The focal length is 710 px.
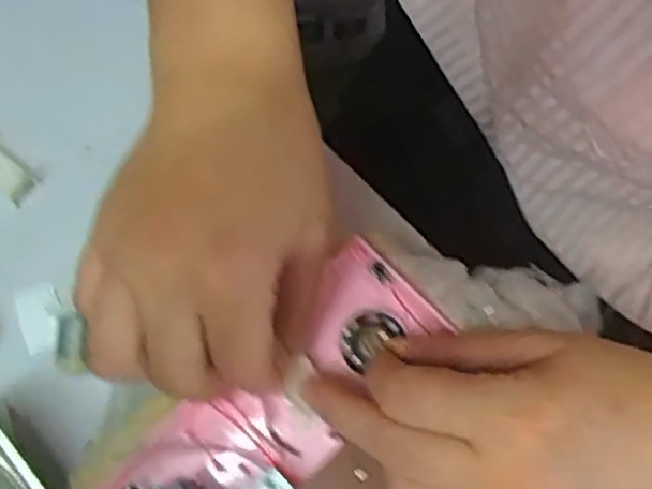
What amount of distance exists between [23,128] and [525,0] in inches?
9.97

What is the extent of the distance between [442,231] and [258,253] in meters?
0.242

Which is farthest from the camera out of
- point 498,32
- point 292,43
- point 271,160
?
point 498,32

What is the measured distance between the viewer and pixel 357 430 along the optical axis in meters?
0.266

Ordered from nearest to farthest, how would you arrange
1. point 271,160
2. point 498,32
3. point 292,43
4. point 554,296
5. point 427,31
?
point 271,160 < point 292,43 < point 498,32 < point 554,296 < point 427,31

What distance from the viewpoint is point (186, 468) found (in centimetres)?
29.6

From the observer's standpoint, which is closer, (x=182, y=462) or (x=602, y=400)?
(x=602, y=400)

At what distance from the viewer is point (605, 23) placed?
240 mm

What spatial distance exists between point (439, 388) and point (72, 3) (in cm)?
28.8

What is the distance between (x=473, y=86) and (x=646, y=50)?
13.1 centimetres

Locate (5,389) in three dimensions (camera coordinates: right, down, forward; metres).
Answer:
(-0.153, 0.069, 0.335)

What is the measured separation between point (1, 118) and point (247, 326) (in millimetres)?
214

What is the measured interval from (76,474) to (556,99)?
0.248m

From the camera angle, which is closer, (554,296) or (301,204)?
(301,204)

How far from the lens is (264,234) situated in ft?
0.764

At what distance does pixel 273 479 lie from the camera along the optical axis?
11.45 inches

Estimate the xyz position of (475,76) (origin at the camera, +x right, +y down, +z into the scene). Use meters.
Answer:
(0.076, -0.085, 0.365)

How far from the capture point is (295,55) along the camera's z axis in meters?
0.260

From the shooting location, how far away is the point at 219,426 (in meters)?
0.299

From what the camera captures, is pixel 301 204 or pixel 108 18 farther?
pixel 108 18

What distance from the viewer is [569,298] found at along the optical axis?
12.80 inches

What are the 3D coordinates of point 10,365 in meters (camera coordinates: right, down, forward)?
(-0.152, 0.058, 0.338)

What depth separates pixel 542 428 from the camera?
0.234 meters
